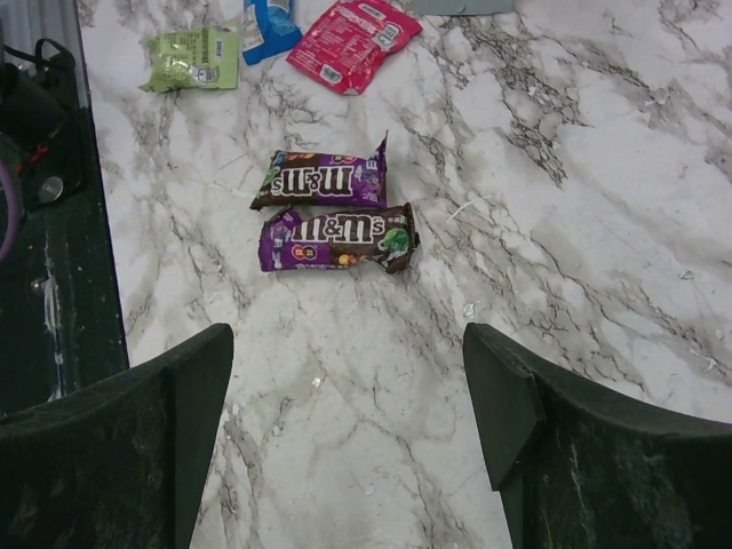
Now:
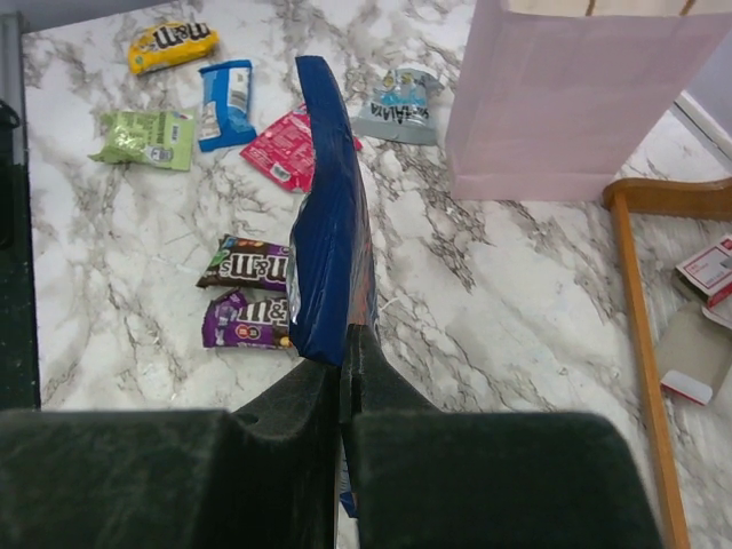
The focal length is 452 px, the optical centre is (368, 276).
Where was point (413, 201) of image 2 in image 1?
[486, 86]
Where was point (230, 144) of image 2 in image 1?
[276, 52]
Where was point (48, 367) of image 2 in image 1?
[128, 301]
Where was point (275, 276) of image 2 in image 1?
[328, 189]
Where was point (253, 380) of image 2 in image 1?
[315, 303]
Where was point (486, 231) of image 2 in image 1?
[581, 110]
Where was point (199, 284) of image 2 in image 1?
[253, 206]
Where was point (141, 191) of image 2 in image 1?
[193, 117]
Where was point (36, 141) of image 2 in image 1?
[95, 81]
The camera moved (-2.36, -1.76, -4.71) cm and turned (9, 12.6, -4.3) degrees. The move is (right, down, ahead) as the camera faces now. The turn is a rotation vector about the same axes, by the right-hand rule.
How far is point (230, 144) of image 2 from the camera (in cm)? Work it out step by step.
Match in image 1: (276, 52)
Lens distortion: small
With the camera's turn undone = (276, 52) rotated by (-9, -12.6, 4.3) degrees = (191, 114)
Disparity in x = 191 - 230 = -39 px
Pixels from centre = 191 - 368 = -177 px
Depth = (focal length * move right - pixels from centre * move ahead) / disparity = (452 * (-2.36) - (-177) * (-4.71)) / (-39) = (-1066.72 - 833.67) / (-39) = -1900.39 / (-39) = 48.7 cm
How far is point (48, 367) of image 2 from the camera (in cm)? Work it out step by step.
Match in image 1: (128, 301)
Lens distortion: small
With the camera's turn undone = (128, 301) rotated by (-9, -12.6, 4.3) degrees = (-30, 358)
Disparity in x = -30 - 48 = -78 px
Pixels from centre = -30 - 368 = -398 px
Depth = (focal length * move right - pixels from centre * move ahead) / disparity = (452 * (-2.36) - (-398) * (-4.71)) / (-78) = (-1066.72 - 1874.58) / (-78) = -2941.3 / (-78) = 37.7 cm
